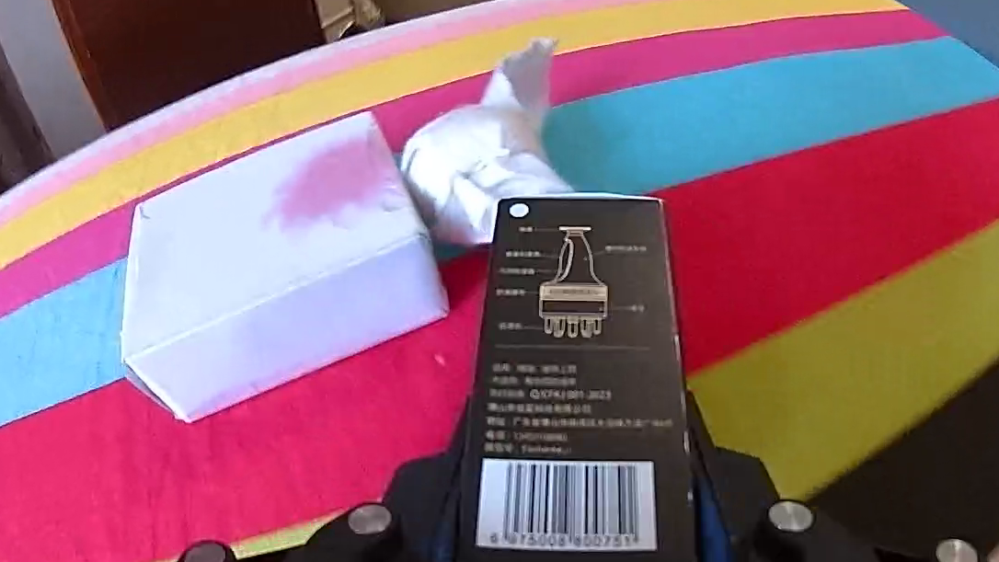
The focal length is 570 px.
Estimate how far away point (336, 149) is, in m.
0.157
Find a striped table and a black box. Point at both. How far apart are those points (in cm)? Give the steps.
Striped table: at (859, 257), depth ≈ 17.5 cm
Black box: at (579, 395), depth ≈ 9.7 cm
Offset across the image ≈ 9.6 cm
Depth offset = 17.5 − 9.7 = 7.8 cm
Straight-line distance = √(offset across the image² + depth offset²) = √(9.6² + 7.8²) = 12.4 cm
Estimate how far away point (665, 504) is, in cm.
8.5
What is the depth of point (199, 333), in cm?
11.6
